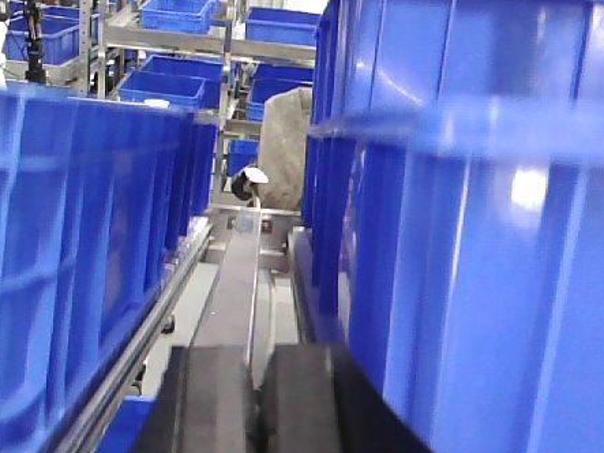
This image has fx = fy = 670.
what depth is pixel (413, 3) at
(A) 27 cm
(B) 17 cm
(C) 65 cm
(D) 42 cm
(C) 65 cm

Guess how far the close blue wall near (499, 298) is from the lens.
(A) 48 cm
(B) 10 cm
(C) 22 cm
(C) 22 cm

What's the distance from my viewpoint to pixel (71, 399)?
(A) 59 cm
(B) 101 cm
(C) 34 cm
(C) 34 cm

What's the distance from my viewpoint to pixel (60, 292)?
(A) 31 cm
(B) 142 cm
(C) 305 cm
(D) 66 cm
(A) 31 cm

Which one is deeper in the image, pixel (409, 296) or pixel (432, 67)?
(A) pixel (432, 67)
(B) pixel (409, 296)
(A) pixel (432, 67)

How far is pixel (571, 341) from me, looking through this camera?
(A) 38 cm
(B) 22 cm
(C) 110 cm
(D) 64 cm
(B) 22 cm

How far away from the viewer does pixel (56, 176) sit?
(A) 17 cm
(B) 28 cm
(B) 28 cm

